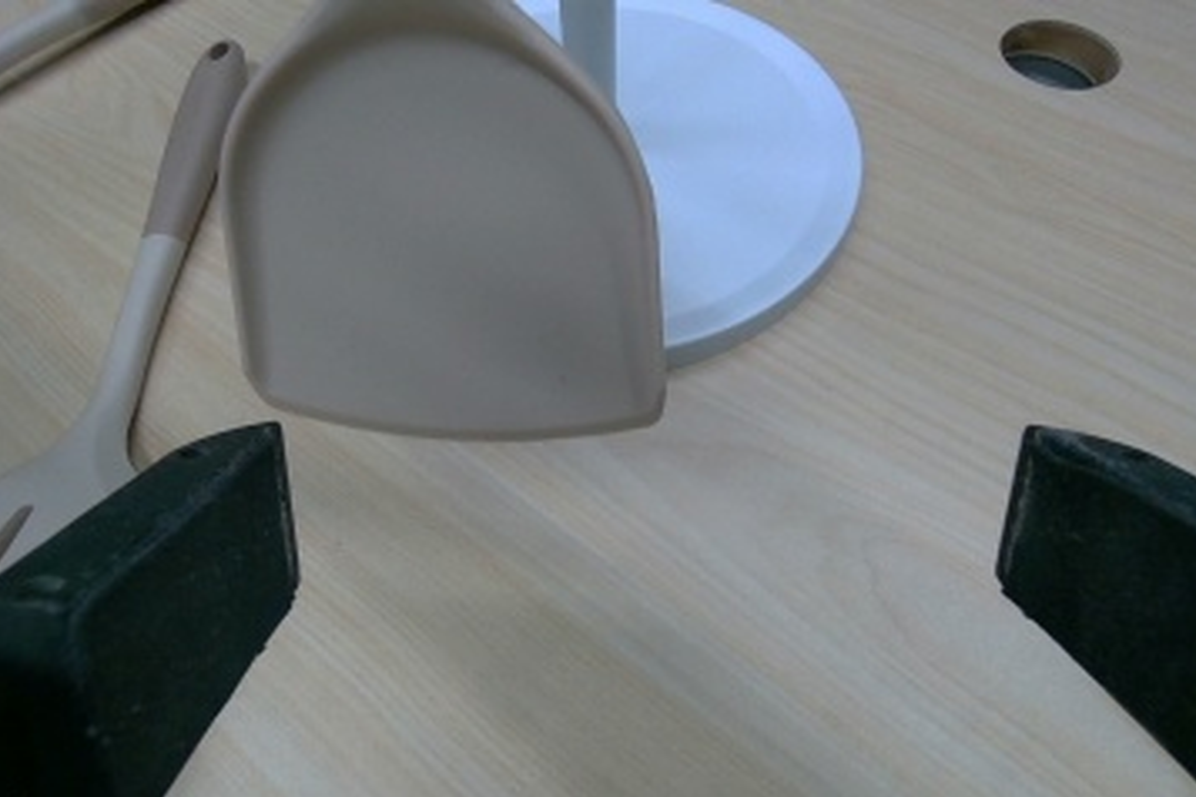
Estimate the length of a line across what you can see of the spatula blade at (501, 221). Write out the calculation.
Physical span ≈ 8.7 cm
Endpoints: (229, 221), (654, 221)
Span in the image = 654 - 229 = 425 px
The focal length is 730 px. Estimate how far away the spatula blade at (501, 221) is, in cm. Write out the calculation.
Distance = focal length × physical span / span in the image = 730 × 8.7 / 425 = 14.9 cm
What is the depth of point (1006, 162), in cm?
28.8
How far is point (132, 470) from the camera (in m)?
0.22
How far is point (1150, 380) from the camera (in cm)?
23.6
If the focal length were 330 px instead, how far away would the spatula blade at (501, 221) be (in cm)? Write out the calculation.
Distance = focal length × physical span / span in the image = 330 × 8.7 / 425 = 6.8 cm
